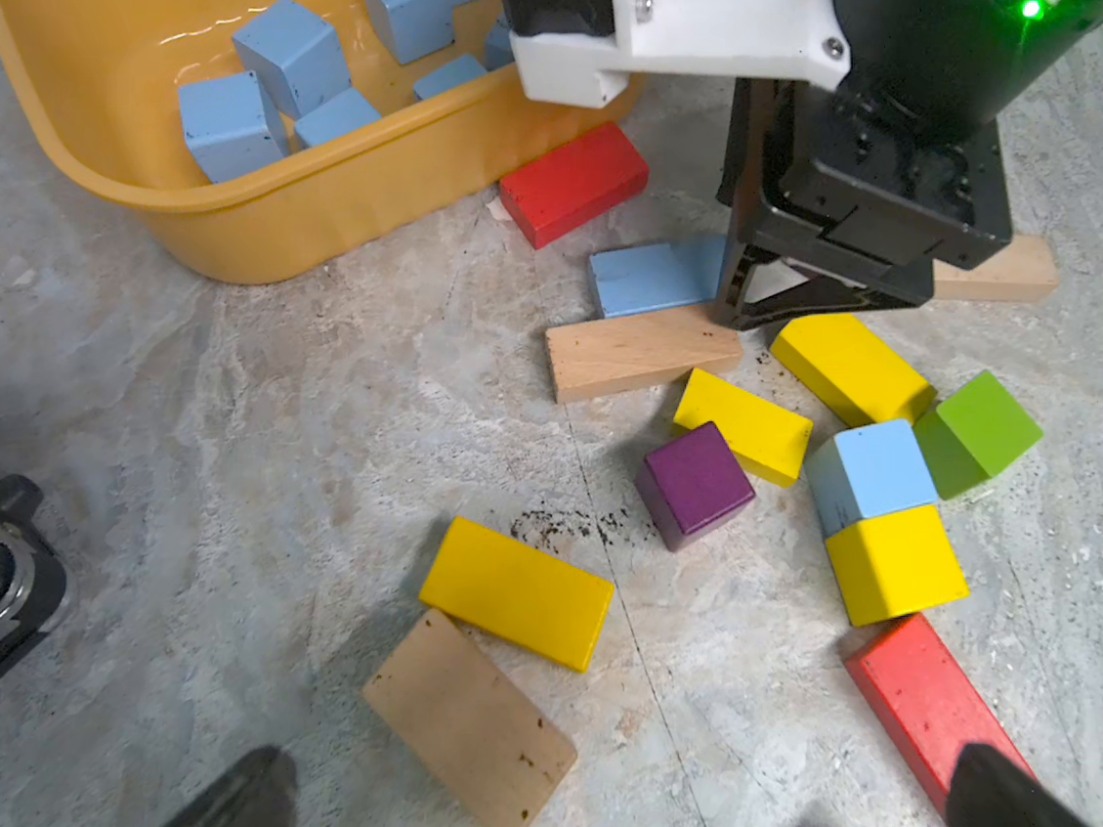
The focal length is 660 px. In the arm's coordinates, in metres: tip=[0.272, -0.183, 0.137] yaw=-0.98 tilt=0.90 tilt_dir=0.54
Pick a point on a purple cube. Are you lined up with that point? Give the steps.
Purple cube: pixel (694, 486)
Where the gripper would land if lowered straight down: (594, 736)
Gap right in the image ~ 0.032 m
Gap up in the image ~ 0.071 m
Image right, in the arm's axes = (cos(yaw), sin(yaw)) = (cos(-0.98), sin(-0.98)) = (0.557, -0.830)
Image up, in the arm's axes = (-sin(yaw), cos(yaw)) = (0.830, 0.557)
Move = gap right * image right + gap up * image up = 0.032 * (0.557, -0.830) + 0.071 * (0.830, 0.557) = (0.077, 0.013) m
Goal = tip + move = (0.272, -0.183) + (0.077, 0.013) = (0.349, -0.170) m
Length of the move = sqrt(0.077**2 + 0.013**2) = 0.078 m
Lined up (within 0.02 m)? 0.078 >= 0.02, so no
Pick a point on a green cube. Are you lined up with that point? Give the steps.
Green cube: pixel (980, 428)
Where the gripper would land if lowered straight down: (594, 736)
Gap right in the image ~ 0.138 m
Gap up in the image ~ 0.094 m
Image right, in the arm's axes = (cos(yaw), sin(yaw)) = (cos(-0.98), sin(-0.98)) = (0.557, -0.830)
Image up, in the arm's axes = (-sin(yaw), cos(yaw)) = (0.830, 0.557)
Move = gap right * image right + gap up * image up = 0.138 * (0.557, -0.830) + 0.094 * (0.830, 0.557) = (0.155, -0.062) m
Goal = tip + move = (0.272, -0.183) + (0.155, -0.062) = (0.427, -0.245) m
Length of the move = sqrt(0.155**2 + (-0.062)**2) = 0.167 m
Lined up (within 0.02 m)? 0.167 >= 0.02, so no
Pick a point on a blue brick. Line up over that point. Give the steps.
Blue brick: pixel (869, 477)
Where the gripper would land if lowered straight down: (594, 736)
Gap right in the image ~ 0.094 m
Gap up in the image ~ 0.075 m
Image right, in the arm's axes = (cos(yaw), sin(yaw)) = (cos(-0.98), sin(-0.98)) = (0.557, -0.830)
Image up, in the arm's axes = (-sin(yaw), cos(yaw)) = (0.830, 0.557)
Move = gap right * image right + gap up * image up = 0.094 * (0.557, -0.830) + 0.075 * (0.830, 0.557) = (0.115, -0.036) m
Goal = tip + move = (0.272, -0.183) + (0.115, -0.036) = (0.387, -0.219) m
Length of the move = sqrt(0.115**2 + (-0.036)**2) = 0.121 m
Lined up before moving (within 0.02 m)? 0.121 >= 0.02, so no
